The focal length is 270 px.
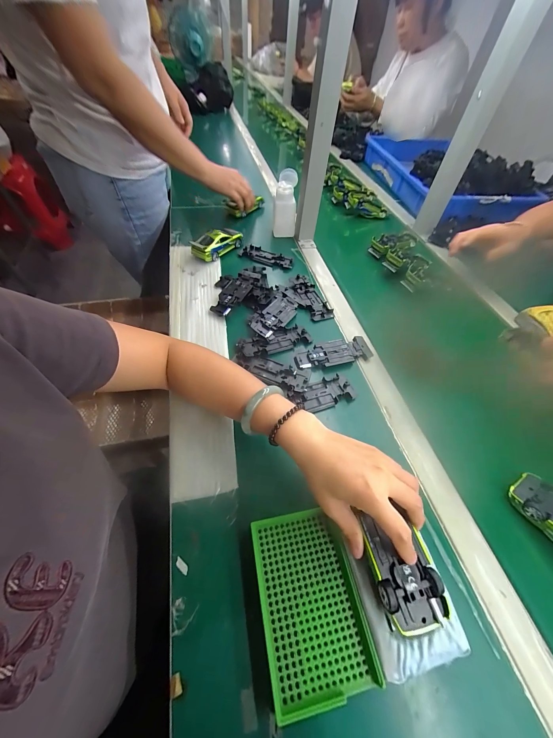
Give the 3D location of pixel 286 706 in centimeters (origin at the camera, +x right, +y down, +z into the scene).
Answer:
(0.8, 26.8, 21.5)

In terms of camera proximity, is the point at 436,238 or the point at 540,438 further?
the point at 436,238

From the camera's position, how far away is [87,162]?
598mm

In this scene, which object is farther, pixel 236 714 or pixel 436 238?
pixel 436 238

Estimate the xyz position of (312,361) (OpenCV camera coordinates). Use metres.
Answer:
(0.058, -0.012, 0.433)

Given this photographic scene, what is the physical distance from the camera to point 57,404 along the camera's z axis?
22.7 centimetres

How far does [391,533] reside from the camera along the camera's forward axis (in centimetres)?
22.8

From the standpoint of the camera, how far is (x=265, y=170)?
1028 mm

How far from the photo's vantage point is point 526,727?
0.732 ft

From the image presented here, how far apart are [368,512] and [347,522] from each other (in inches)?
1.34

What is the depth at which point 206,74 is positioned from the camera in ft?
4.595

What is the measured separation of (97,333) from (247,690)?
0.345 m

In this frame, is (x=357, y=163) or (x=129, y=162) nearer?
(x=129, y=162)

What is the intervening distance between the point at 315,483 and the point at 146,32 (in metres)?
0.914

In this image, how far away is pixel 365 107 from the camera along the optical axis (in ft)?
3.752

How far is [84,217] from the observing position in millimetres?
688

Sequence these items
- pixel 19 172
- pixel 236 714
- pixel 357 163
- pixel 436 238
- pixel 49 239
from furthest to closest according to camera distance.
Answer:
pixel 49 239, pixel 19 172, pixel 357 163, pixel 436 238, pixel 236 714

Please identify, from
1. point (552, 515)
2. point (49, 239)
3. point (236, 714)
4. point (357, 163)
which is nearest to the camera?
point (236, 714)

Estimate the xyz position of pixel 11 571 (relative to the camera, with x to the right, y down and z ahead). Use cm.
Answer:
(-16.3, 12.4, 16.6)

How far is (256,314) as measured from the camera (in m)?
0.490

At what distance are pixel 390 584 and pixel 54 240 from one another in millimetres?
2452

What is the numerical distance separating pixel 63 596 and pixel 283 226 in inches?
30.60

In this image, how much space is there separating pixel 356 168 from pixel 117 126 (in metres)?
0.818
